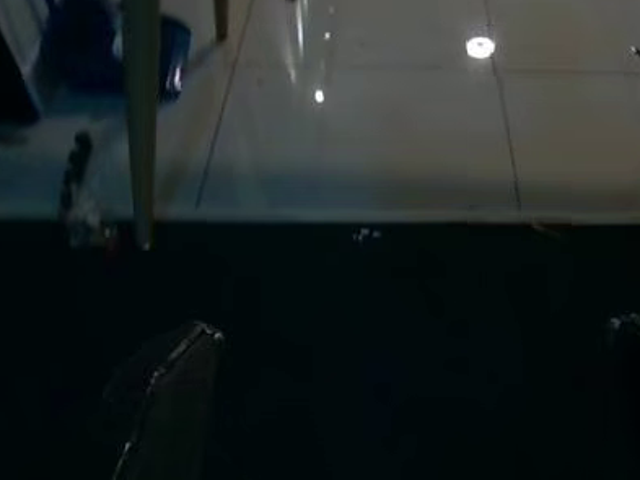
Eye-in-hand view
Operator: Now determine: point (381, 386) or point (271, 7), which is farther from the camera?
Robot: point (271, 7)
Operator: Tell me how far into the scene point (0, 264) sits, measured from the camera.
Robot: roughly 110.2 cm
Operator: What's the depth of point (372, 236) in this frame?
Robot: roughly 110.1 cm
